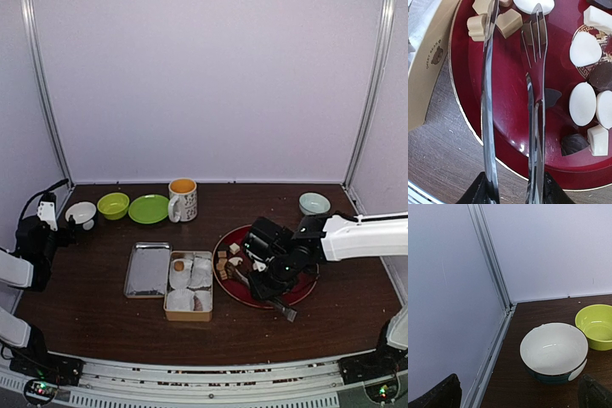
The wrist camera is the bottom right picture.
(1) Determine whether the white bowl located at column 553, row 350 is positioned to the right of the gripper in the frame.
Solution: yes
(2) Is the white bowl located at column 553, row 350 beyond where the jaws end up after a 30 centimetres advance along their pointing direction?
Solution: no
